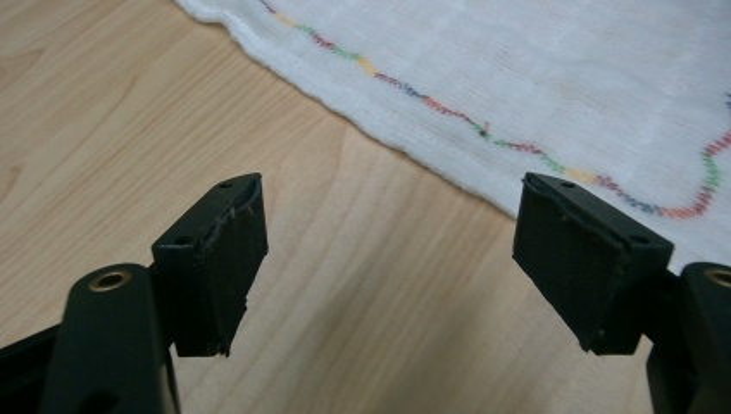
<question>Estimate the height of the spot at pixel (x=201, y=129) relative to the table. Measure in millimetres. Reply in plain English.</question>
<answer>Relative to the table, the height of the spot at pixel (x=201, y=129) is 0 mm.</answer>
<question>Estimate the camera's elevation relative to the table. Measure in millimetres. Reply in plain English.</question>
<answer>The camera is 128 mm above the table.</answer>
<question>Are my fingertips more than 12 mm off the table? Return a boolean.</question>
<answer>True.</answer>
